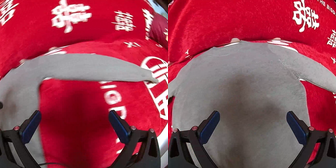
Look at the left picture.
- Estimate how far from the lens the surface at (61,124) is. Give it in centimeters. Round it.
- 13 centimeters.
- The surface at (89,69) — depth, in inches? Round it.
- 8 inches.
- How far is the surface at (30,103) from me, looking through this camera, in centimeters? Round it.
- 17 centimeters.
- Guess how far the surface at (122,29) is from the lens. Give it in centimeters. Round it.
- 39 centimeters.
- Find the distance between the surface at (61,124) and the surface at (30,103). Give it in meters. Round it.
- 0.10 meters.
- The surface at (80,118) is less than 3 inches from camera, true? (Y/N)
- N.
